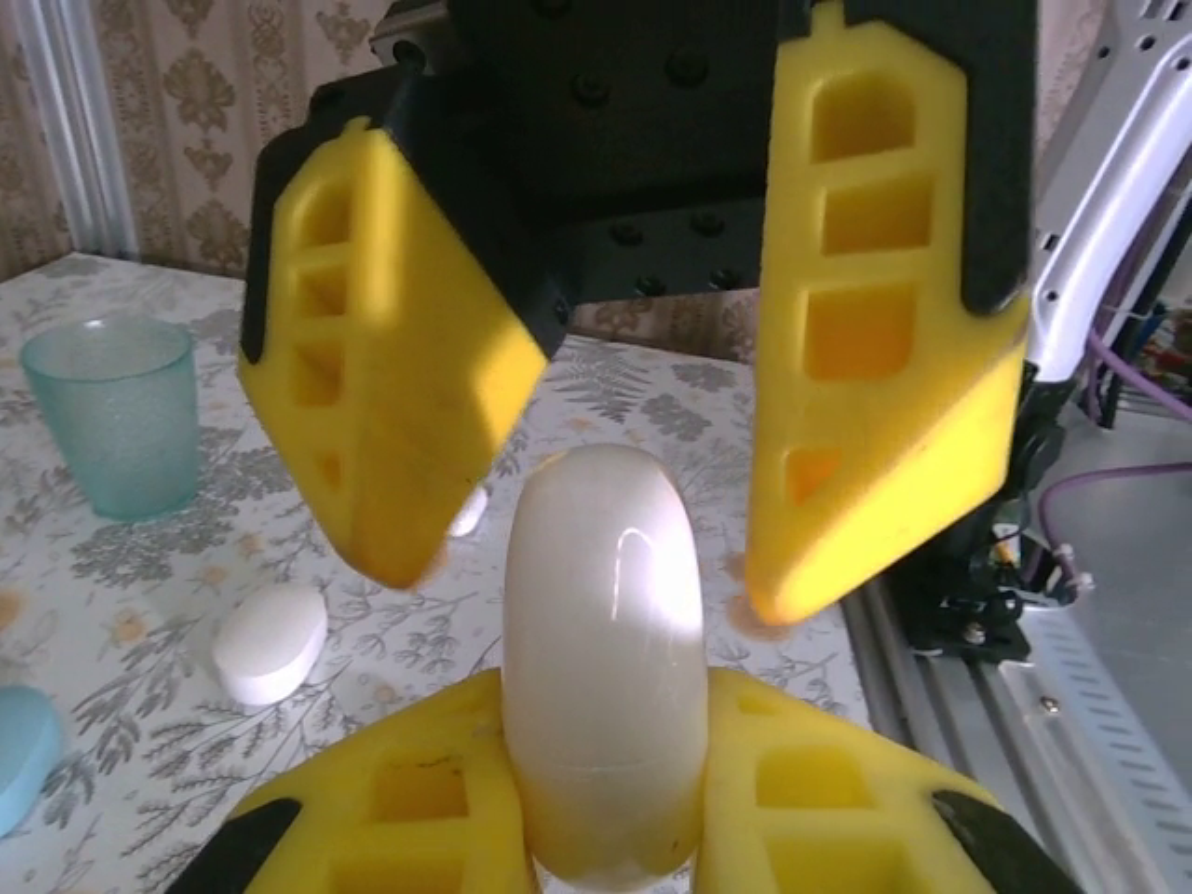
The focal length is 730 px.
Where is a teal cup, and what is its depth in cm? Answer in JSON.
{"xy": [116, 410], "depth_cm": 36.0}
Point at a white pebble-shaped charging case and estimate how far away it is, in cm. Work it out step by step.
Location: (606, 559)
Opposite edges: (501, 667), (706, 667)
Apparent size = 706 - 501 = 205 px
Actual size: about 1.9 cm
Depth = focal length * actual size / apparent size = 730 * 1.9 / 205 = 6.8 cm
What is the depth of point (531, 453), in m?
0.53
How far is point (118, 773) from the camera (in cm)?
28.9
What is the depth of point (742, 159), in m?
0.12
